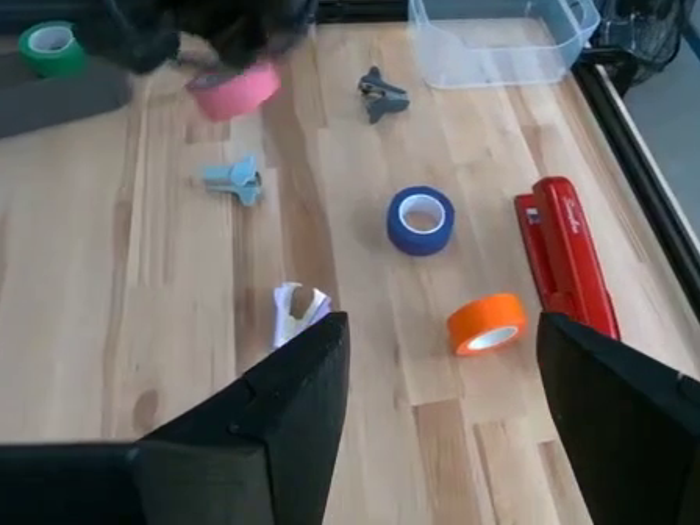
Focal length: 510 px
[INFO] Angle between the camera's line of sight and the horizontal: 62°
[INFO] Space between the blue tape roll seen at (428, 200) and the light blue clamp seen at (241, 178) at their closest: 5 in
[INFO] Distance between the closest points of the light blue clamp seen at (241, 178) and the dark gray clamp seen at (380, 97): 5 in
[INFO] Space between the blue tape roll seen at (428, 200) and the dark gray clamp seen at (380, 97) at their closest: 4 in
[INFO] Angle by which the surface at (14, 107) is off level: 88°
